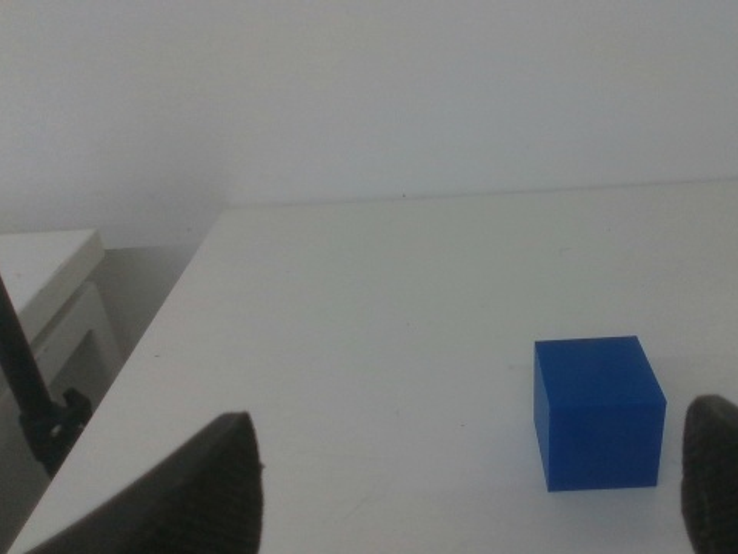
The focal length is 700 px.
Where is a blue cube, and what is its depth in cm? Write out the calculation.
Position in the image: (597, 411)
Endpoints: (596, 339), (604, 488)
Size in the image = √((604 − 596)² + (488 − 339)²) = 149 px
Physical size ≈ 6.8 cm
Distance from the camera = focal length × physical size / size in the image = 700 × 6.8 / 149 = 31.9 cm
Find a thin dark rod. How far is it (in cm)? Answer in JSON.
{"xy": [0, 333], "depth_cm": 40.1}
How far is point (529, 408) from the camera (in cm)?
37.5
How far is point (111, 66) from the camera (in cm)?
56.9
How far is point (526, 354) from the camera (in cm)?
41.8
